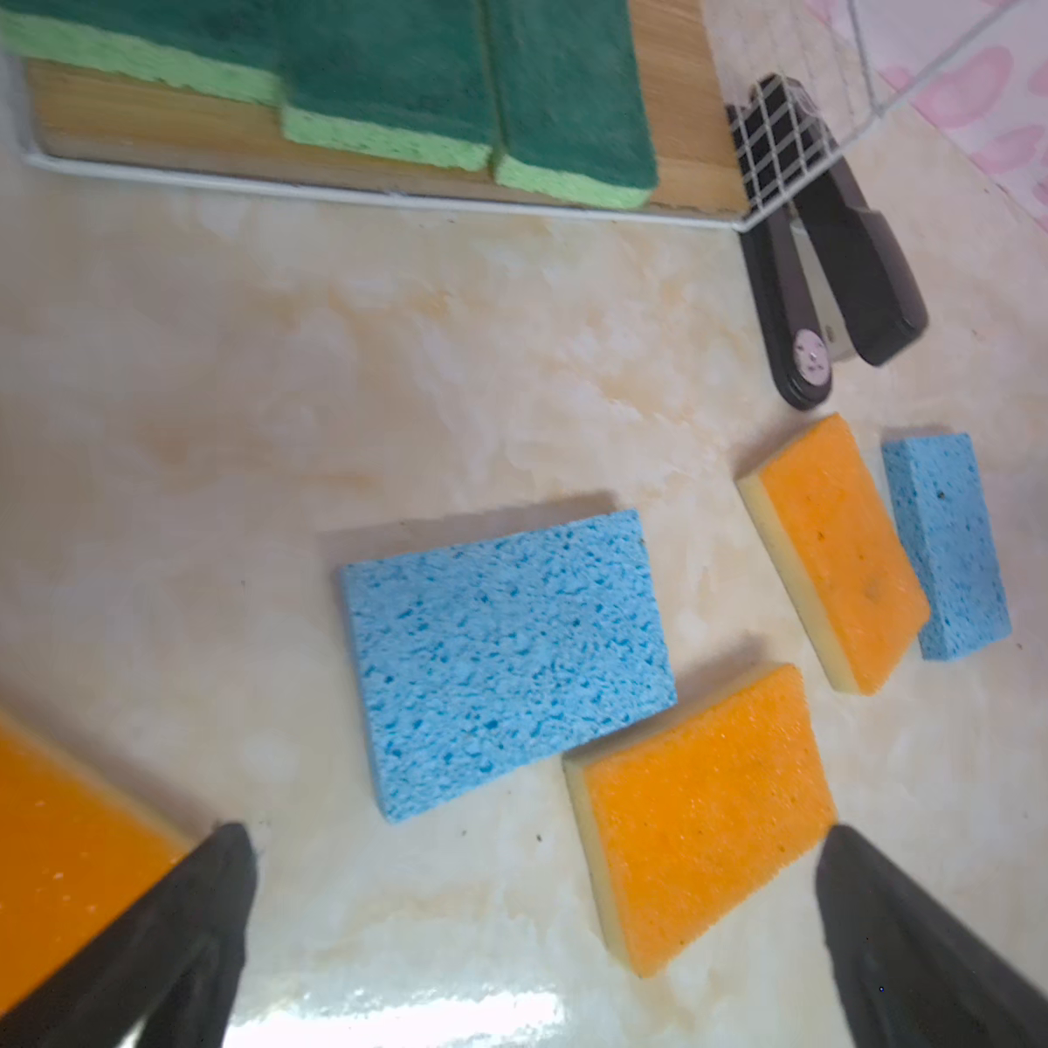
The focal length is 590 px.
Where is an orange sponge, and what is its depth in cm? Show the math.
Position in the image: (700, 795)
Opposite edges: (662, 714), (744, 898)
Apparent size = √((744 − 662)² + (898 − 714)²) = 201 px
Actual size ≈ 7.4 cm
Distance = focal length × actual size / apparent size = 590 × 7.4 / 201 = 21.7 cm
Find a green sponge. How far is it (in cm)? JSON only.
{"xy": [578, 150], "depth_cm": 22.5}
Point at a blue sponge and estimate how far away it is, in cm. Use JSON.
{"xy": [508, 635], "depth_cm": 20.7}
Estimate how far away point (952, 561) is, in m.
0.342
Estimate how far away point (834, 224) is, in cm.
27.9
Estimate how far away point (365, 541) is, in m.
0.202
